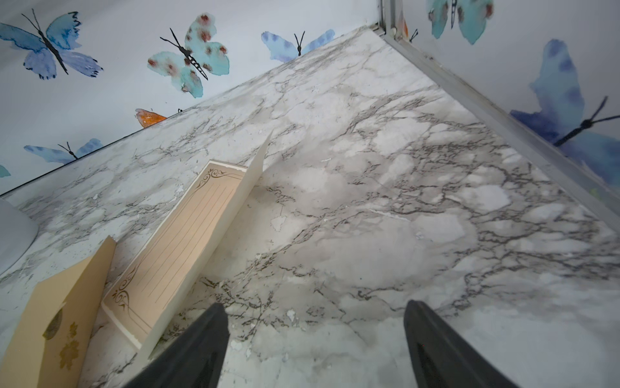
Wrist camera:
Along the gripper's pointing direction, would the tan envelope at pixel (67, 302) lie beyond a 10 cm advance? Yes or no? No.
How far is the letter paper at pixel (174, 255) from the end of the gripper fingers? 19.8 cm.
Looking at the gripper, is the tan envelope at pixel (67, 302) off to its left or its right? Left.
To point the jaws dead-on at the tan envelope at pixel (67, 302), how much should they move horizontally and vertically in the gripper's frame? Left by 21.2 cm / down by 7.5 cm.
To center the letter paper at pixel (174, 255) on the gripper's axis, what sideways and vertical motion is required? Left by 14.7 cm / down by 7.0 cm.
